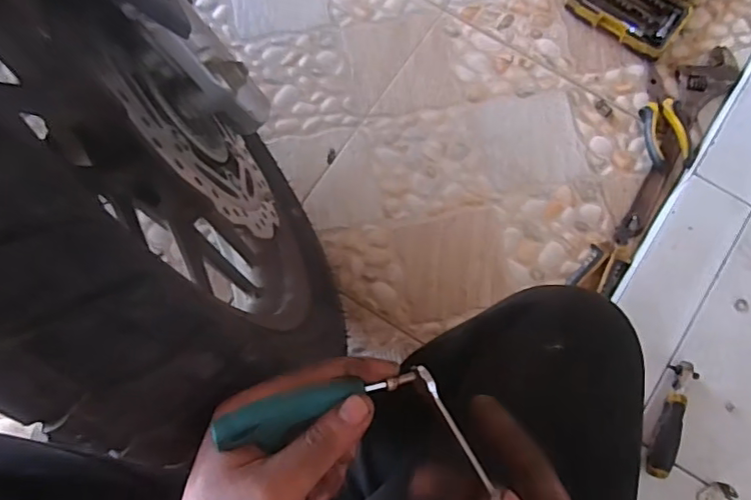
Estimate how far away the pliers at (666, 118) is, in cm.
74.3
